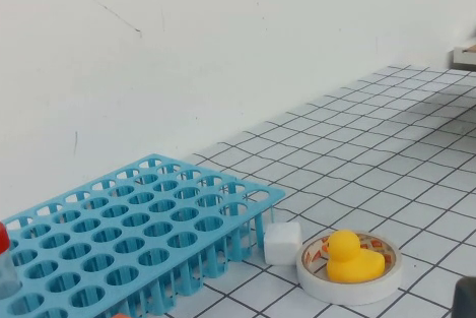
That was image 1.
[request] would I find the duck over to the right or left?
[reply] Right
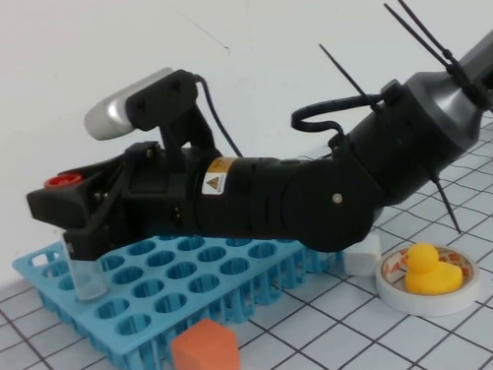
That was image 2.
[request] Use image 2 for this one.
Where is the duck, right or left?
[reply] Right
